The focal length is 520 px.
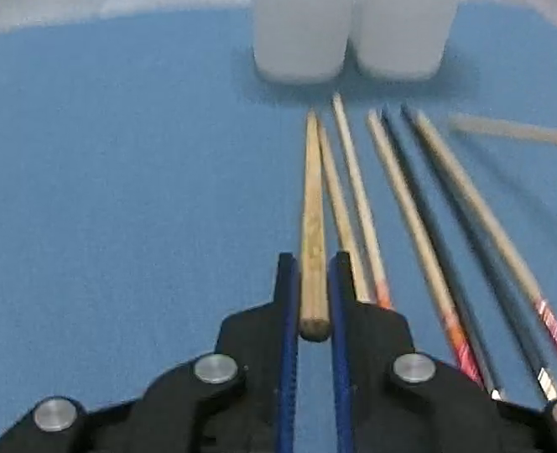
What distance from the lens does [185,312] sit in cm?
24.0

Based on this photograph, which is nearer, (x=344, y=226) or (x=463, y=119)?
(x=344, y=226)

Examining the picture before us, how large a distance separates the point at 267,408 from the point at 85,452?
0.029 meters

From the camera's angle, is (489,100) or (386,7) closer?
(386,7)

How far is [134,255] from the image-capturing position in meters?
0.261

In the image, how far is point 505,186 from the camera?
0.293 meters

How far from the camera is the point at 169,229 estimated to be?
272 mm

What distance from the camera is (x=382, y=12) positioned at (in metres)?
0.321

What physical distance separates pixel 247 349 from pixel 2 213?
0.799 feet

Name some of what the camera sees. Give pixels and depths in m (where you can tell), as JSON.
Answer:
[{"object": "blue mat", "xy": [57, 183], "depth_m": 0.291}, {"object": "chopsticks", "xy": [423, 207], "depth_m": 0.280}, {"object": "plain chopstick", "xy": [312, 216]}]

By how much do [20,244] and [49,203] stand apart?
3.2 centimetres

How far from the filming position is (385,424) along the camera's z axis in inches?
2.89

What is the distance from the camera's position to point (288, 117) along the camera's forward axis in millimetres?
331

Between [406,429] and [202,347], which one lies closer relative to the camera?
[406,429]

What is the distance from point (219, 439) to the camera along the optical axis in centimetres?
7.3

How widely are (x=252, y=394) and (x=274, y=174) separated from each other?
0.739ft

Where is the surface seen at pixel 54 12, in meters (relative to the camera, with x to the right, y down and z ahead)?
(-0.745, -0.669, 1.466)

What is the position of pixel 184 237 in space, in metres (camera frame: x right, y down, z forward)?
(-0.049, 0.007, 0.268)
